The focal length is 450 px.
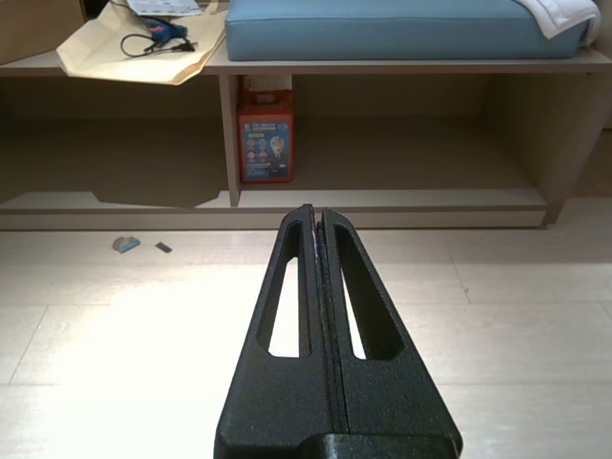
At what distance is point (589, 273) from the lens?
3.577 feet

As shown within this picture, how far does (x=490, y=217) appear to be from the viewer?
1.176m

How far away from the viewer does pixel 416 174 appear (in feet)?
4.129

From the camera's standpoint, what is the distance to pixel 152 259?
1061 mm

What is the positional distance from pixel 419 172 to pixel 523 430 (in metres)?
0.701

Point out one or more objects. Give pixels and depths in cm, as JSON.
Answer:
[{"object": "shoe shelf", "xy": [233, 198], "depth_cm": 110.4}]

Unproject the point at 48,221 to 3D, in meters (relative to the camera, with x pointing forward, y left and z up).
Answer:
(1.097, 0.655, 0.020)

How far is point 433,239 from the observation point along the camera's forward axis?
116.8 centimetres

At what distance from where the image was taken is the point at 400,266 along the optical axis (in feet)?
3.559

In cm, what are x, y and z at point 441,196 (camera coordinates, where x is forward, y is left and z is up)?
(118.3, -34.5, 8.5)

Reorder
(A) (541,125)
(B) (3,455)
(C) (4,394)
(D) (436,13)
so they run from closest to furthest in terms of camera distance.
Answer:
(B) (3,455), (C) (4,394), (D) (436,13), (A) (541,125)

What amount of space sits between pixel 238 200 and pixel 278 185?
0.127 m

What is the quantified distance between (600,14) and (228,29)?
777 millimetres

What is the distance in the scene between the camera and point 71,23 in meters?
0.952

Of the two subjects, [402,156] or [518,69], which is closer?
[518,69]

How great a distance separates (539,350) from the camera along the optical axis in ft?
2.986

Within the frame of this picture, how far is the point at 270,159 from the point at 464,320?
59.6cm

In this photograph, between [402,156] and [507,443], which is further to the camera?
[402,156]
